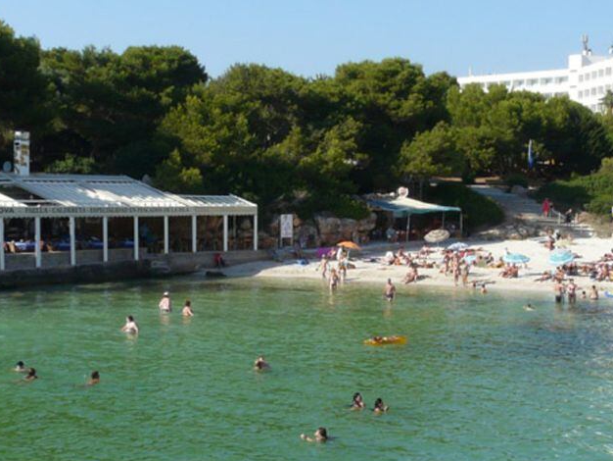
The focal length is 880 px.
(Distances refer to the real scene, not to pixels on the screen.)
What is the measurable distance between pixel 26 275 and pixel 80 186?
7.31 meters

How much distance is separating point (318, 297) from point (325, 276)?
168 inches

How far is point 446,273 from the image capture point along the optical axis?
39452 millimetres

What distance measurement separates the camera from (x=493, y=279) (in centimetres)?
3861

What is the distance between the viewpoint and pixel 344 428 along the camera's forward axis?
16.9 m

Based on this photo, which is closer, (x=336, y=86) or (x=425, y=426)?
(x=425, y=426)

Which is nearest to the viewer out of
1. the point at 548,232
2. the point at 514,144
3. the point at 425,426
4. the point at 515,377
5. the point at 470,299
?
the point at 425,426

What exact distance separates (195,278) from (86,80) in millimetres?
16056

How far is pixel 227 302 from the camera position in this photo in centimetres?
3252

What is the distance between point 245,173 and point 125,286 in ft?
42.4

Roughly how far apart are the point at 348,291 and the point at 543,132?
1379 inches

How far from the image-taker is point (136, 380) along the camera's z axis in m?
20.6

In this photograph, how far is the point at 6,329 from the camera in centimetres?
2639

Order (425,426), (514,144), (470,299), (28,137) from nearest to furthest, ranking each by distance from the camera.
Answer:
(425,426), (470,299), (28,137), (514,144)

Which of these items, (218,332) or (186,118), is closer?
(218,332)

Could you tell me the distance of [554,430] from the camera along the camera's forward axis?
16773 millimetres

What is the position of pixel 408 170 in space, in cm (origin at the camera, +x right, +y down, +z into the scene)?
(613, -360, 5228)

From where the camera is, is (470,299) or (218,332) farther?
(470,299)

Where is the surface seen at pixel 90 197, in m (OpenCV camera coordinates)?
(-9.67, -1.47, 39.85)

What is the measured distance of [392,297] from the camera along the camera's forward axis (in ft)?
110

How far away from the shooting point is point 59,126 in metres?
50.9

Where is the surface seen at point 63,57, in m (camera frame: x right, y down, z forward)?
(-14.10, -10.03, 51.71)

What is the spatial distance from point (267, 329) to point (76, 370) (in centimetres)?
717
